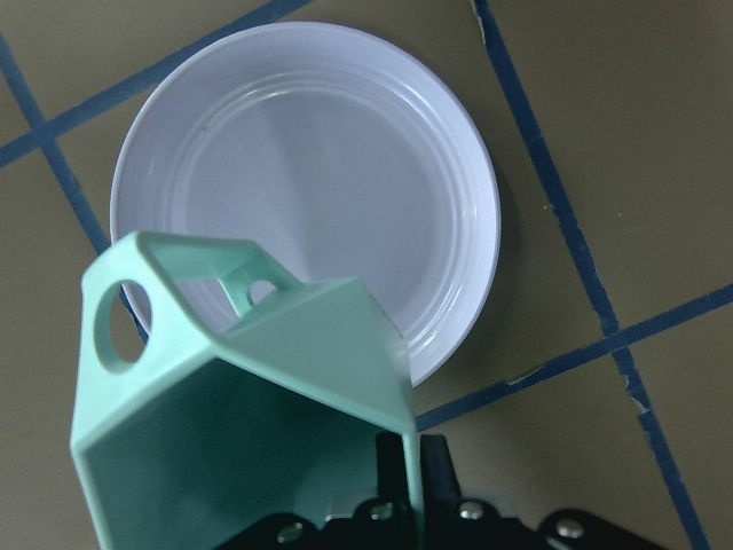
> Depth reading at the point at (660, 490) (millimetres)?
312
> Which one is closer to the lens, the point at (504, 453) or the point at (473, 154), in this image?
point at (473, 154)
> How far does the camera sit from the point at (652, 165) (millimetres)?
280
